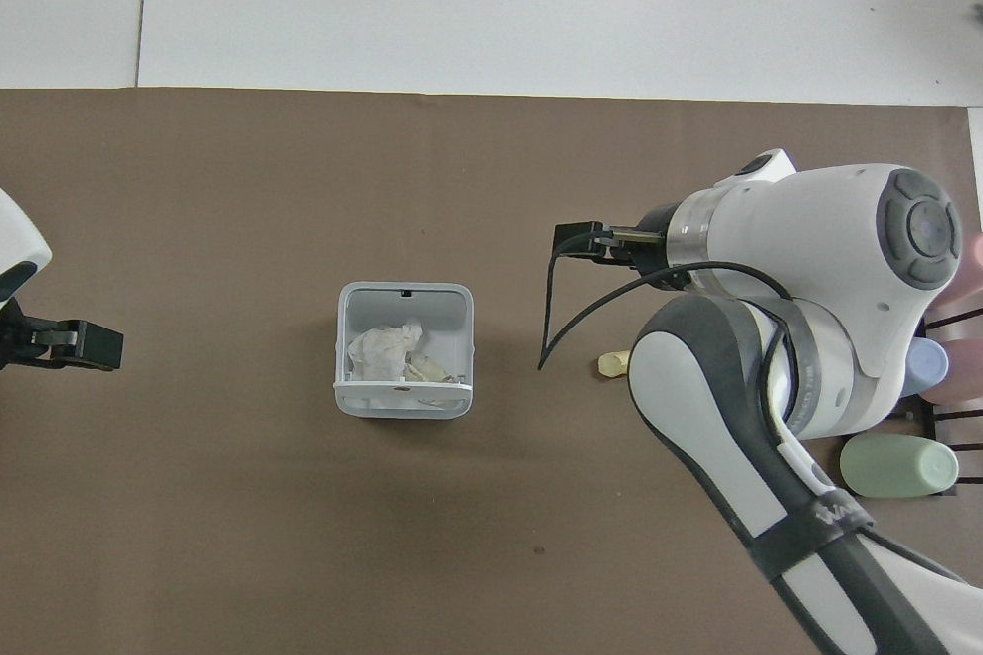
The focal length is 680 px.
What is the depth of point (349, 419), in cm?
86.5
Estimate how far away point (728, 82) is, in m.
0.940
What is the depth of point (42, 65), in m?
0.935
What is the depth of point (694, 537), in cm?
85.2
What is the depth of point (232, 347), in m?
0.883
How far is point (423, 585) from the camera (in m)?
0.847
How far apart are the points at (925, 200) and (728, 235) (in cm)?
11.8
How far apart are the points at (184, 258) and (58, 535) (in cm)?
37.7
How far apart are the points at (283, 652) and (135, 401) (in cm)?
36.0
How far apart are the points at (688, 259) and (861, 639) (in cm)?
28.6
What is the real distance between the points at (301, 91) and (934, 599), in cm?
87.1
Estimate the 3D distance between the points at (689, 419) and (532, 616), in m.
0.510
